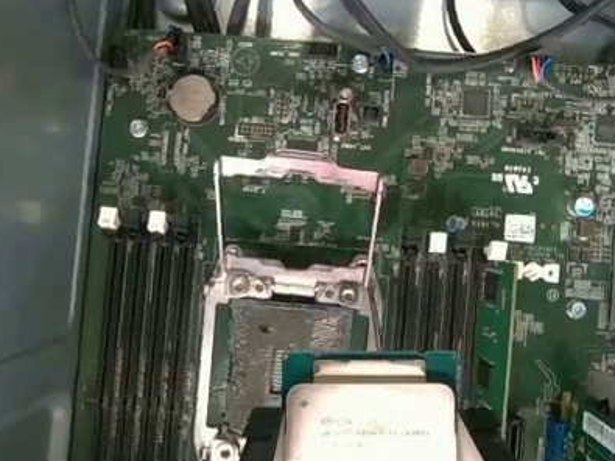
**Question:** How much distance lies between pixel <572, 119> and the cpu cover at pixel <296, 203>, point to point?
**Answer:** 125 mm

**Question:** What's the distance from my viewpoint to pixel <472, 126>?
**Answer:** 263 mm

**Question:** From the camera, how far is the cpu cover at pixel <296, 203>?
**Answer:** 268 mm

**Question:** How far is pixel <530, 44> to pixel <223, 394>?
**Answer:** 197 mm

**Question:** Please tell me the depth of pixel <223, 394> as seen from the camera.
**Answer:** 268 mm

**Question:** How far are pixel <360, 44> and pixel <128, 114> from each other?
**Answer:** 106 mm

